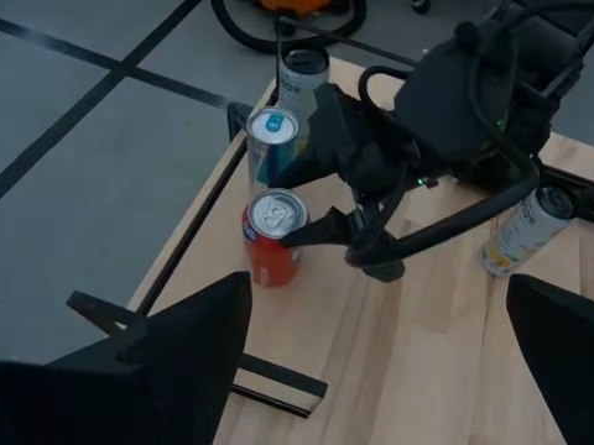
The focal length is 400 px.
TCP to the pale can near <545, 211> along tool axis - 33.1 centimeters
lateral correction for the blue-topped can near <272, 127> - Left by 9.5 centimeters
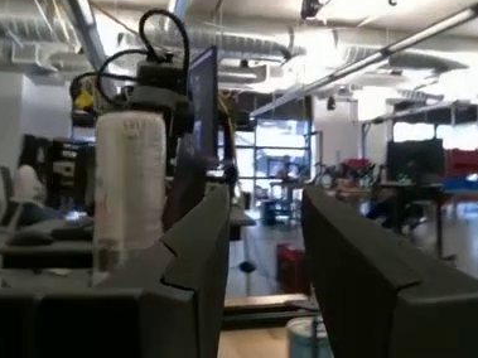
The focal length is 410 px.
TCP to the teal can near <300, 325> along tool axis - 24.1 centimeters
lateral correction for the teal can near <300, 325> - Right by 6.3 centimeters
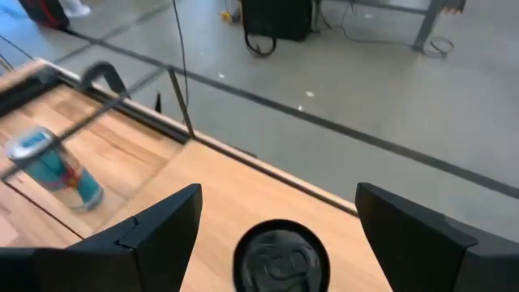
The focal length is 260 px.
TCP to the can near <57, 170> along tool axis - 20.7 centimeters
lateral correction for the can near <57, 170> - Left by 26.8 centimeters
